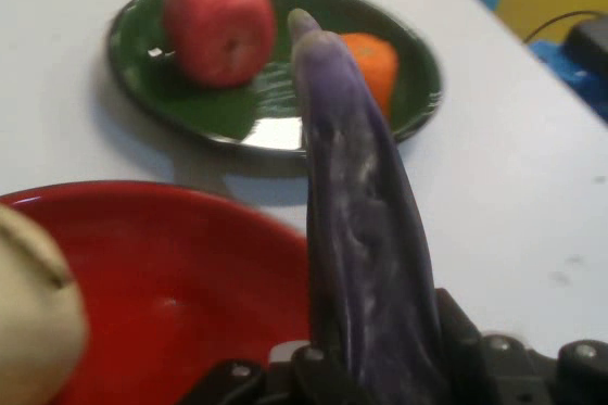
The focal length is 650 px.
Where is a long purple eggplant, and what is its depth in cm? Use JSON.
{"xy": [365, 274], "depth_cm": 16.7}
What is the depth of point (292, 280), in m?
0.306
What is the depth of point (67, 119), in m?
0.401
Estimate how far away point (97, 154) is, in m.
0.382
